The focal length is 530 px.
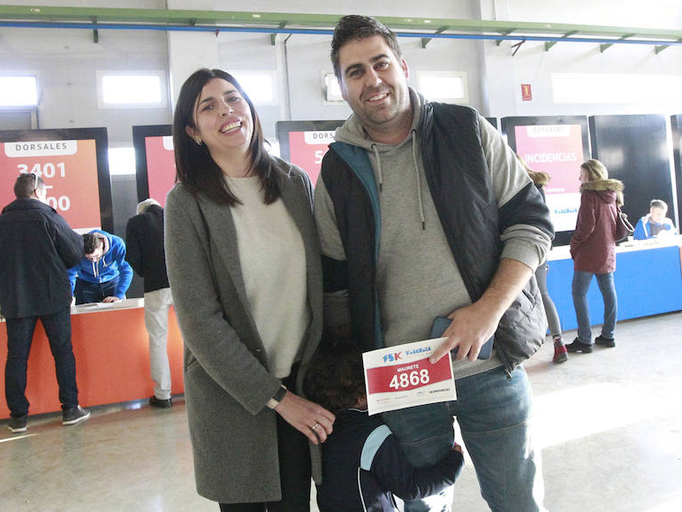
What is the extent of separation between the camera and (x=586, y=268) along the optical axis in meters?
4.30

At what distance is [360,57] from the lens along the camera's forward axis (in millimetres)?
1137

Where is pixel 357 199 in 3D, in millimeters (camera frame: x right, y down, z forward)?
(36, -123, 1152)

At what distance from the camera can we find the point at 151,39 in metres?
6.91

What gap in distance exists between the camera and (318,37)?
7.46 metres

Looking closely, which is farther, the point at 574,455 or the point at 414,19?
the point at 414,19

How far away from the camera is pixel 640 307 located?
5.25 meters

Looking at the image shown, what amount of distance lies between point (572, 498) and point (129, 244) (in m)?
3.12

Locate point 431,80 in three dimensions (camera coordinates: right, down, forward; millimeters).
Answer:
(1361, -2627, 7925)

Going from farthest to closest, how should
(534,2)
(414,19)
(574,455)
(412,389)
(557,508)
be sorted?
(534,2) > (414,19) > (574,455) > (557,508) > (412,389)

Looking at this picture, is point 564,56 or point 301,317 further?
point 564,56

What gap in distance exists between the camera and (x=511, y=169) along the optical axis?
3.80ft

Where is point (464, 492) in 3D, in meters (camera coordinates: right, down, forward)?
(0.52, 0.99, 2.22)

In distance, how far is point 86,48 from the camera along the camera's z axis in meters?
6.76

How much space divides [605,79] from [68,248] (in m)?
8.52

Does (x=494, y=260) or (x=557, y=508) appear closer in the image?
(x=494, y=260)

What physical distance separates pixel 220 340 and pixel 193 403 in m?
0.19

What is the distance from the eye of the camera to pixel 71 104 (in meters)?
6.70

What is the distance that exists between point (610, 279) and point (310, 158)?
10.8 feet

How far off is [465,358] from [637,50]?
9.76m

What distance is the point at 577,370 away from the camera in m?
3.81

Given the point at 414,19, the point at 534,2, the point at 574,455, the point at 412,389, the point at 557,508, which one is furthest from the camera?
the point at 534,2

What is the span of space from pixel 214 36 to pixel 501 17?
4.32 meters
